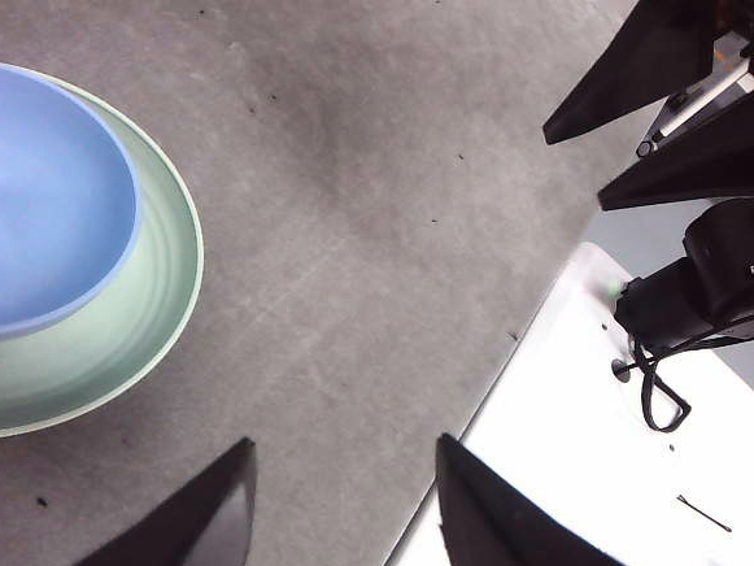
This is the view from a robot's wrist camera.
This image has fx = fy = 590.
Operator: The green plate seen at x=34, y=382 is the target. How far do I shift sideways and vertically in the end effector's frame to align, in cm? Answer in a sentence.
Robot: Aligning the claw with the green plate seen at x=34, y=382 in gripper coordinates takes 13.6 cm left and 4.7 cm down.
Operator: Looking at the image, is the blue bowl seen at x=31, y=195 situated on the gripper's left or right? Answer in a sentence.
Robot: To line up with the blue bowl seen at x=31, y=195, the gripper must shift left.
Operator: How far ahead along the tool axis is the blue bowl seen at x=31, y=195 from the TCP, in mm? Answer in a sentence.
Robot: The blue bowl seen at x=31, y=195 lies ahead of the gripper tips, along the gripper axis, by 174 mm.
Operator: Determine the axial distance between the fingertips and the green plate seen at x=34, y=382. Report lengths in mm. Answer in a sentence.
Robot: Counting only the direction the gripper points, the green plate seen at x=34, y=382 is ahead of the jaw tips by 124 mm.
